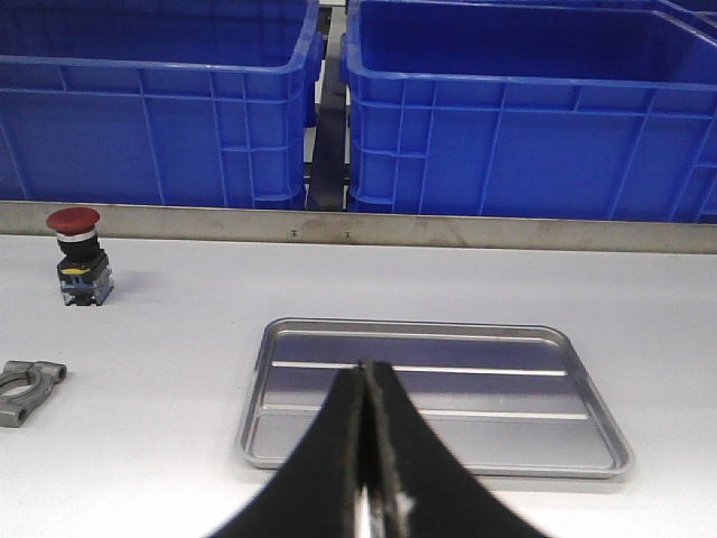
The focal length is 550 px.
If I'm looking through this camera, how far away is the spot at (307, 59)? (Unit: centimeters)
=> approximately 54.1 centimeters
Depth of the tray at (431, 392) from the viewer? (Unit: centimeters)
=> approximately 38.5 centimeters
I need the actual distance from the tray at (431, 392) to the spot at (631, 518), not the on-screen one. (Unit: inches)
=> approximately 5.3 inches
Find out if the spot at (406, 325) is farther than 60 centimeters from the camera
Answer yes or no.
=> no
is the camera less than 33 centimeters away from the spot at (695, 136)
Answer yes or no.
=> no
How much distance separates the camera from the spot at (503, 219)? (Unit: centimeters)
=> approximately 57.9 centimeters
